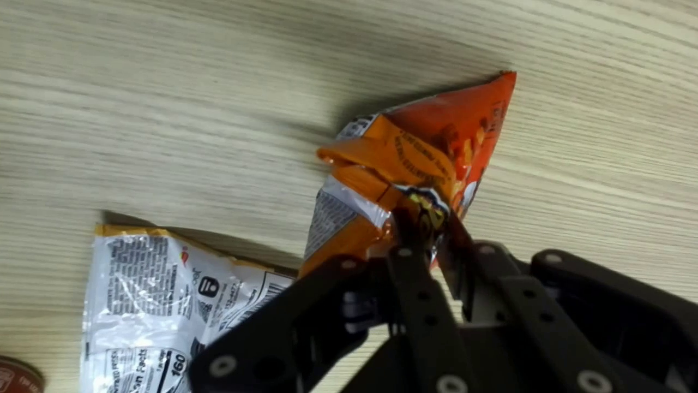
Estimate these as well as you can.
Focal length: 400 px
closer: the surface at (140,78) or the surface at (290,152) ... The surface at (140,78).
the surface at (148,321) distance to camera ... 21.6 cm.
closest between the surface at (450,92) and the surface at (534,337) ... The surface at (534,337).
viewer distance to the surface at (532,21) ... 18.8 cm.
